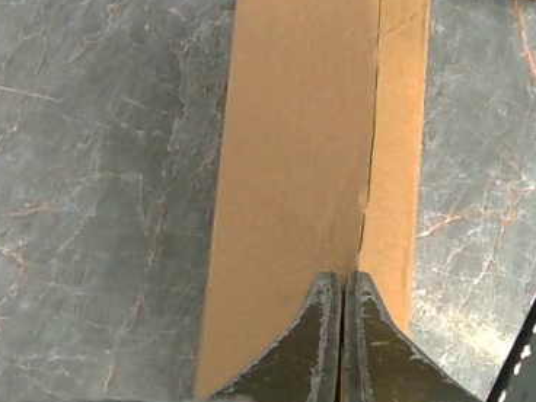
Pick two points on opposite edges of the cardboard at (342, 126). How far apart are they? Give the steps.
Physical span ≈ 6.8 cm
Edge pixels: (225, 115), (421, 134)
Span in the image = √((421 - 225)² + (134 - 115)²) = 197 px
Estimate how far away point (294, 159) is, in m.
0.181
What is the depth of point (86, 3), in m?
0.371
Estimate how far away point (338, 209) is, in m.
0.167
